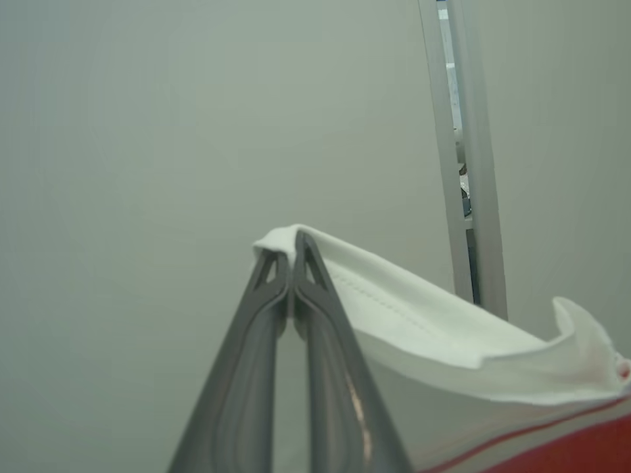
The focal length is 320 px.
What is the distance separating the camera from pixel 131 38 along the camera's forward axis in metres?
0.453

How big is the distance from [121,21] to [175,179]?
0.867 ft

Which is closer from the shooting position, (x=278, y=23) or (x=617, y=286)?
(x=278, y=23)

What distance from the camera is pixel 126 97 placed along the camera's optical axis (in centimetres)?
45.9

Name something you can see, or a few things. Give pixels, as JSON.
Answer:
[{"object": "garment", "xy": [614, 443]}]

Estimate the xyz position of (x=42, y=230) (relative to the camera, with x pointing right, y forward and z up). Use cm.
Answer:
(-43.9, 46.1, 0.9)

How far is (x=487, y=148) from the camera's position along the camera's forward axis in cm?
52.6

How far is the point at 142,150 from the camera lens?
46.9cm

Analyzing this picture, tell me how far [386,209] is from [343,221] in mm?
70

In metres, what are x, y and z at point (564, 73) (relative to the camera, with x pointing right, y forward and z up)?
(0.388, 0.514, 0.255)

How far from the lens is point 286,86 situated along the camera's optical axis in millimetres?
485

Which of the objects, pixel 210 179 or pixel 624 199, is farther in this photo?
pixel 624 199

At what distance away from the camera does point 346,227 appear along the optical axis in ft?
1.684

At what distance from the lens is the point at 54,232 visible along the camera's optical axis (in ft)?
1.522

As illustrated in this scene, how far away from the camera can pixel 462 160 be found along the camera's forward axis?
523mm

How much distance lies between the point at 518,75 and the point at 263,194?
438 mm

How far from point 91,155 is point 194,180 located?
0.169m
